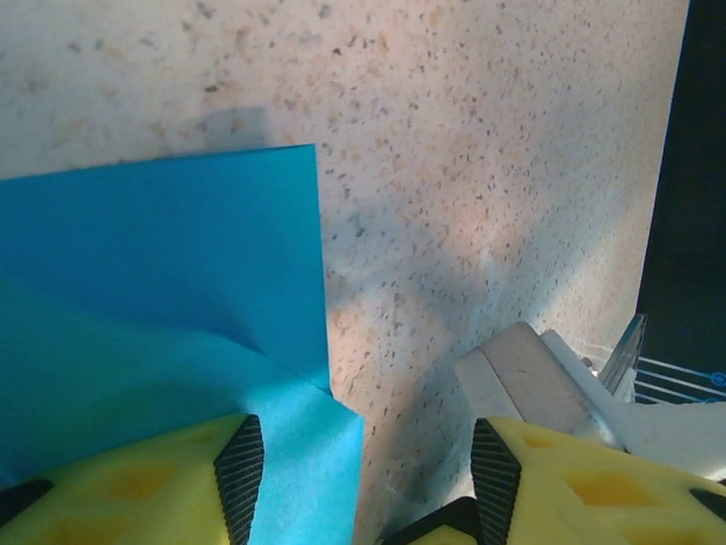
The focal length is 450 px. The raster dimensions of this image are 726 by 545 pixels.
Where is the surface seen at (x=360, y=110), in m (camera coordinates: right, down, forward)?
(-0.001, -0.039, 0.108)

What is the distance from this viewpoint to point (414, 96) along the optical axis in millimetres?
123

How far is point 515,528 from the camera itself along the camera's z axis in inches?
2.74

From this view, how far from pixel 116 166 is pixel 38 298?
0.022 m

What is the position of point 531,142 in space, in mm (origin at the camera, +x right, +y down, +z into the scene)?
(72, -55, 191)

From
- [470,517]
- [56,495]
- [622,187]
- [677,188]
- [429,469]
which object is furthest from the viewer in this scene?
[677,188]

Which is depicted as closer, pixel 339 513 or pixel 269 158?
pixel 269 158

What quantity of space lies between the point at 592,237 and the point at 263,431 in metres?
0.269

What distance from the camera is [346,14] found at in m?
0.099

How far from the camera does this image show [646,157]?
1.270 feet

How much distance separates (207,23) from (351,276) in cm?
6.5

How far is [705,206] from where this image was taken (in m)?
0.488

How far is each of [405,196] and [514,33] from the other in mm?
82

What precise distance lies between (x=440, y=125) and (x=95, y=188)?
0.098 meters

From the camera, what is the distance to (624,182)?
340 mm

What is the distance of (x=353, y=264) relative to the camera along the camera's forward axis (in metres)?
0.117

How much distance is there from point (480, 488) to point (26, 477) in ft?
0.254

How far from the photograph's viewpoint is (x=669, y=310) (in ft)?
1.779

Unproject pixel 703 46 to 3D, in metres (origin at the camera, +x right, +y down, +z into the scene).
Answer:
(0.343, -0.228, 0.451)

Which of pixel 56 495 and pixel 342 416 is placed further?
pixel 342 416

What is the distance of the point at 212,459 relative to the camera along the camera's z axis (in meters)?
0.070

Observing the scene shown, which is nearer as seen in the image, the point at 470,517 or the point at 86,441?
the point at 86,441

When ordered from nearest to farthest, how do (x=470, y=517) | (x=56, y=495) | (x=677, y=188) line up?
1. (x=56, y=495)
2. (x=470, y=517)
3. (x=677, y=188)
